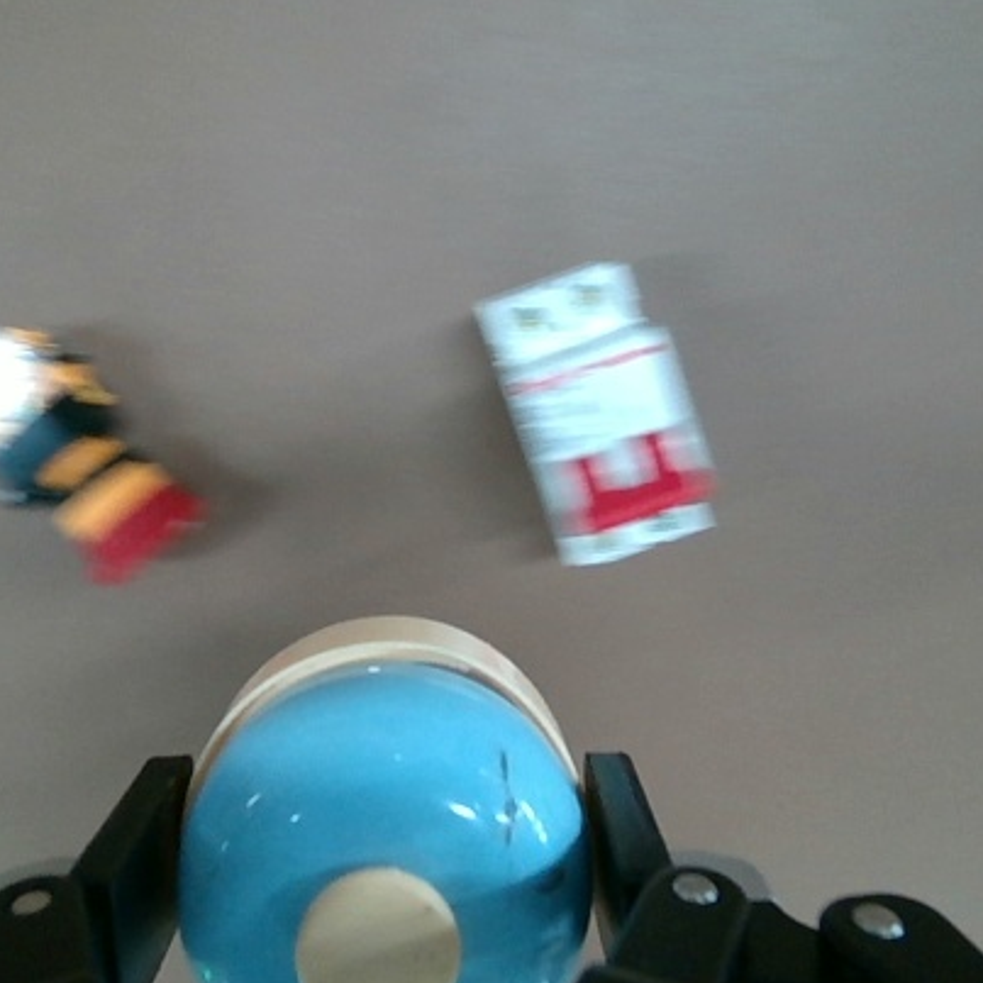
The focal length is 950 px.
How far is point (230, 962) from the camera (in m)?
0.125
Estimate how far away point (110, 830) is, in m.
0.129
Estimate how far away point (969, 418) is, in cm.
29.3
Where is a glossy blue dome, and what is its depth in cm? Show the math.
Pixel: (403, 767)
Opposite edges: (184, 846), (584, 846)
Apparent span = 584 − 184 = 400 px
Actual span ≈ 5.5 cm
Depth = focal length × actual span ÷ apparent span = 950 × 5.5 ÷ 400 = 13.1 cm
